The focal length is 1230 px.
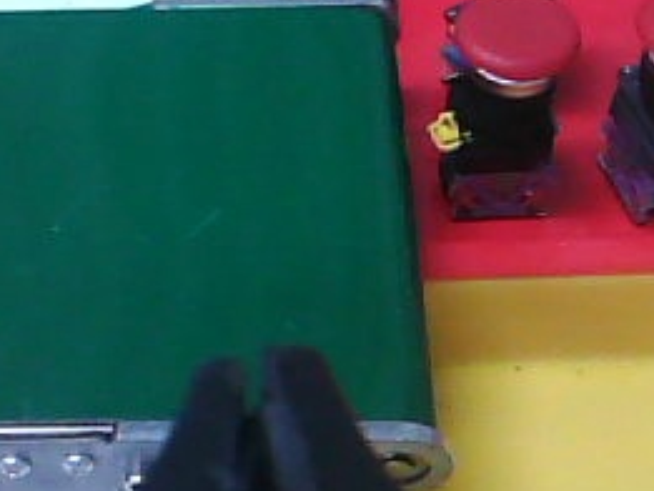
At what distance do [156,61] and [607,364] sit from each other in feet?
0.550

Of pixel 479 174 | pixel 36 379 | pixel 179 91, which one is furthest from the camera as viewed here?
pixel 479 174

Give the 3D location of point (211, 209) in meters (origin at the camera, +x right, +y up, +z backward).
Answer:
(-0.032, 0.010, -0.343)

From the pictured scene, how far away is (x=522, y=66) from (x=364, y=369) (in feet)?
0.367

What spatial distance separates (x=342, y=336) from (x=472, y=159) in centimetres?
10.9

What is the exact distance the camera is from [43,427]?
300 millimetres

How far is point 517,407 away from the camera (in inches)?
15.11

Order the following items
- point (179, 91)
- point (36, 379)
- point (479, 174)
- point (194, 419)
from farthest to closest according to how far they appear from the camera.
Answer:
point (479, 174) > point (179, 91) > point (36, 379) > point (194, 419)

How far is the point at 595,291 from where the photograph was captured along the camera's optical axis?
381mm

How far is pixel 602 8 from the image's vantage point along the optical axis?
0.494 meters

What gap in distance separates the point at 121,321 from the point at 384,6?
0.470ft

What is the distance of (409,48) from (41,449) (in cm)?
23.8

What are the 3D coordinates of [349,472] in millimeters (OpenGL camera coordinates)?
(2, -16, -92)

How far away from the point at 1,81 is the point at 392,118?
120 millimetres

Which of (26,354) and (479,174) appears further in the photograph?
(479,174)

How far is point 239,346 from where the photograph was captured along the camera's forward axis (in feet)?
1.035

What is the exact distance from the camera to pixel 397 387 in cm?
30.9

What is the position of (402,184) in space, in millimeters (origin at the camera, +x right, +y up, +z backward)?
(21, 18, -352)

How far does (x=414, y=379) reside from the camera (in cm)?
31.2

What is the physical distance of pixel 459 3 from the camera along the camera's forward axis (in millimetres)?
482

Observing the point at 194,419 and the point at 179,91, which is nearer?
the point at 194,419

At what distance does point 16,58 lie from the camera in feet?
1.233

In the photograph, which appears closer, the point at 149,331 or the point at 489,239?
the point at 149,331
